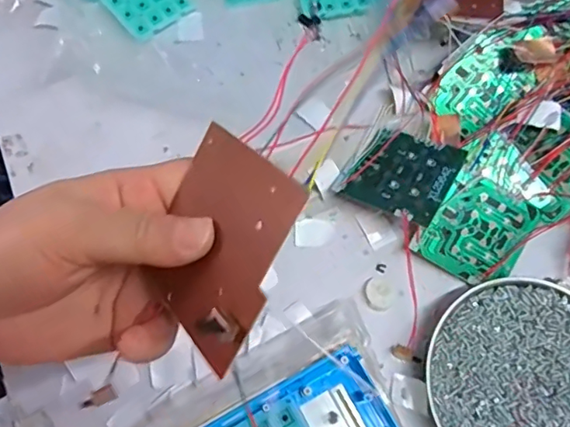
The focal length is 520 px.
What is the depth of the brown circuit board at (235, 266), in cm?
19.6
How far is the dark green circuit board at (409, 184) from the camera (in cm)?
37.7
